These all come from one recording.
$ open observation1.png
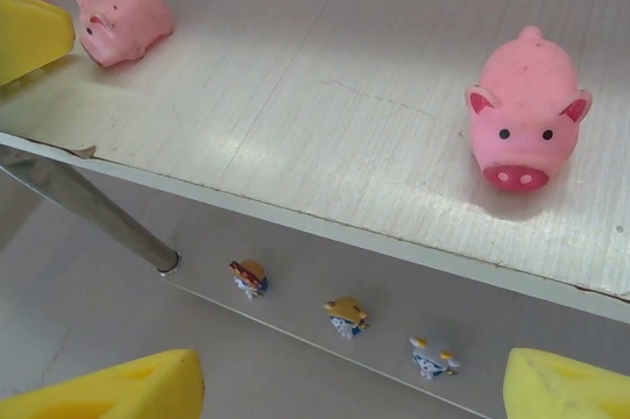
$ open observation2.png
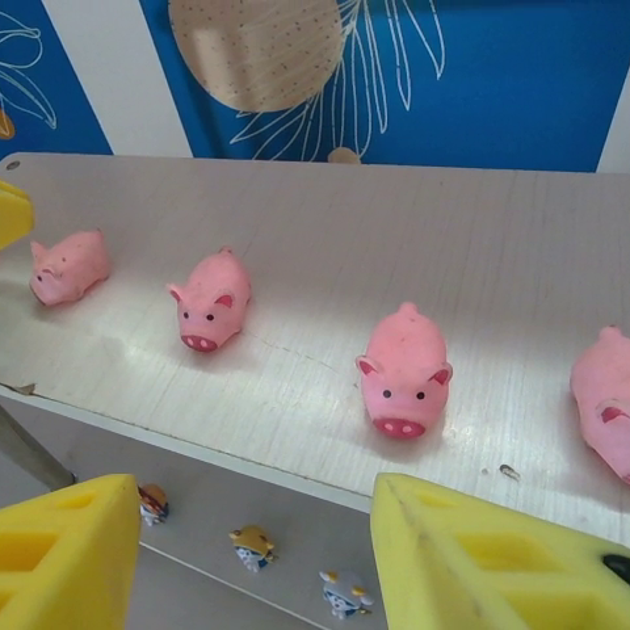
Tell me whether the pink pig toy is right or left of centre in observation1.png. right
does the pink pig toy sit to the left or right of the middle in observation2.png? right
